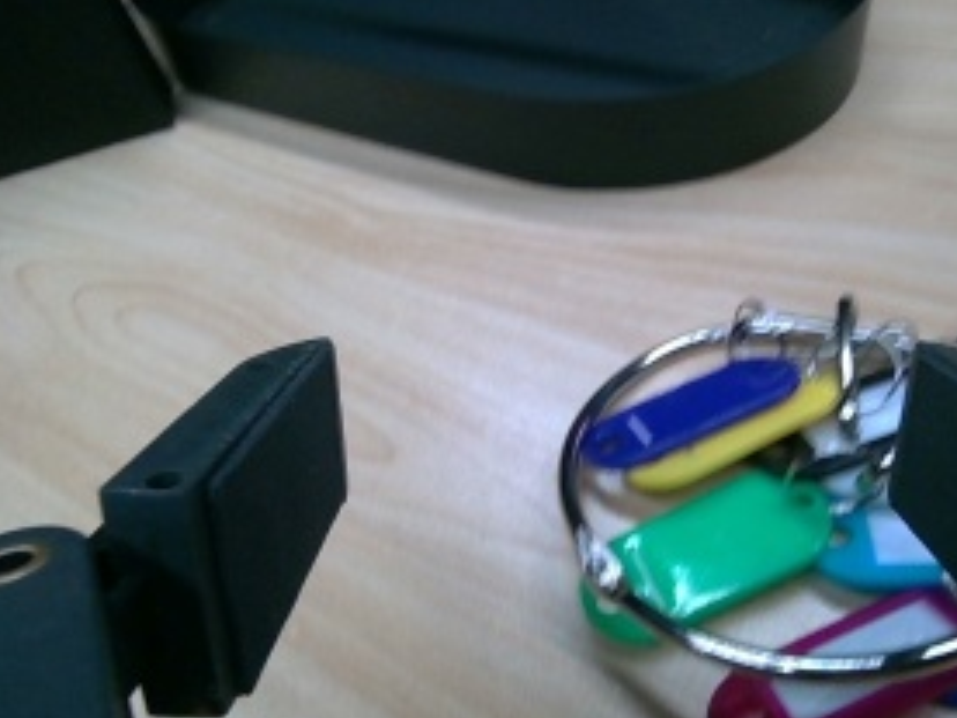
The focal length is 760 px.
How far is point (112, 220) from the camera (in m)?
0.242
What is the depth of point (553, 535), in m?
0.149
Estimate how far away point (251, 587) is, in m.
0.071
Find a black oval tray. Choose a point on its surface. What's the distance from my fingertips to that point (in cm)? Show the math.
Where the fingertips would meet: pixel (616, 401), depth ≈ 11.2 cm
Black oval tray: pixel (559, 64), depth ≈ 26.7 cm
Ahead = object depth - fingertip depth = 26.7 - 11.2 = 15.5 cm
Right of the fingertips ≈ -0.8 cm
Down from the fingertips ≈ -11.0 cm
Total distance = √(ahead² + right² + down²) = √(15.5² + (-0.8)² + (-11.0)²) = 19.0 cm
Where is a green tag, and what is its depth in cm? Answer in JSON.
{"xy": [722, 546], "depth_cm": 13.5}
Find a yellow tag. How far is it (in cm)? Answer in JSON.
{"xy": [729, 445], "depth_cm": 14.2}
